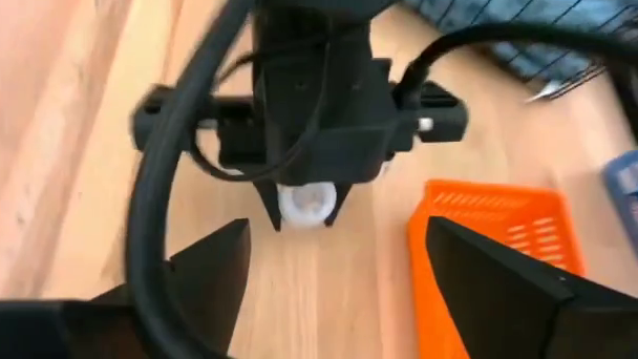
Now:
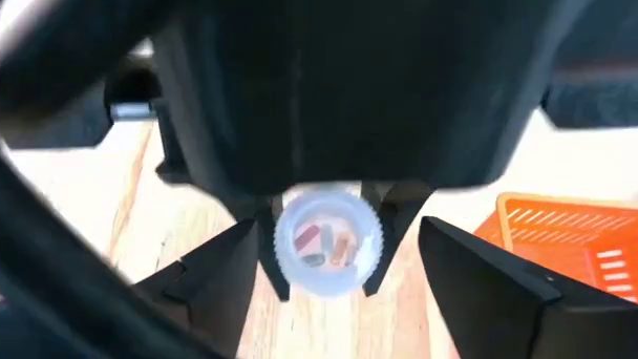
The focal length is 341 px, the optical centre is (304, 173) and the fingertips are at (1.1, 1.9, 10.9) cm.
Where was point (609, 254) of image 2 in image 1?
[516, 229]
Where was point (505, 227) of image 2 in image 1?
[429, 206]
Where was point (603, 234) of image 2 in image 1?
[510, 213]
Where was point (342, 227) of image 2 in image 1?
[317, 194]
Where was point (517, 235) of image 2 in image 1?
[447, 215]
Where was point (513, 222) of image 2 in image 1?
[439, 204]
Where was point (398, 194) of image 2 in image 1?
[342, 183]
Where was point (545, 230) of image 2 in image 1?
[466, 210]
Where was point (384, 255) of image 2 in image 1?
[336, 205]
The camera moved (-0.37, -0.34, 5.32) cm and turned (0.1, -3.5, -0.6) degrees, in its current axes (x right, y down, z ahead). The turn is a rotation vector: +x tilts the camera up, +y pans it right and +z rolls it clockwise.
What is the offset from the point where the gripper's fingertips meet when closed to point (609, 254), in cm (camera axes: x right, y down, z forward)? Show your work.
In image 1: (516, 229)
Lens distortion: small
With the camera's turn undone = (516, 229) rotated by (-0.1, 3.5, 0.6) degrees = (545, 234)
Shift in x = 545 - 609 = -64 px
Pixels from centre = 545 - 304 = 241 px
Depth = (focal length * move right - pixels from centre * move ahead) / shift = (341 * (-0.37) - 241 * 5.32) / (-64) = (-126.17 - 1282.12) / (-64) = -1408.29 / (-64) = 22.0 cm
Right of the camera ≈ 19.9 cm
Down from the camera ≈ 5.3 cm
Offset = (right, down, depth) - fingertips = (19.9, 5.3, 22.0) - (1.1, 1.9, 10.9) = (18.8, 3.4, 11.1) cm
Between the fingers? no
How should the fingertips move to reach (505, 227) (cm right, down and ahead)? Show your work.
In image 1: (429, 206)
Lens distortion: small
With the camera's turn undone = (429, 206) rotated by (-0.1, 3.5, 0.6) degrees = (453, 209)
Shift in x = 453 - 505 = -52 px
Pixels from centre = 453 - 304 = 149 px
Depth = (focal length * move right - pixels from centre * move ahead) / shift = (341 * (-0.37) - 149 * 5.32) / (-52) = (-126.17 - 792.68) / (-52) = -918.85 / (-52) = 17.7 cm
Right of the camera = (x - centre x) * depth / focal length = (505 - 304) * 17.7 / 341 = 10.4 cm
Down from the camera = (y - centre y) * depth / focal length = (227 - 173) * 17.7 / 341 = 2.8 cm
Offset = (right, down, depth) - fingertips = (10.4, 2.8, 17.7) - (1.1, 1.9, 10.9) = (9.3, 0.9, 6.8) cm
Between the fingers? no
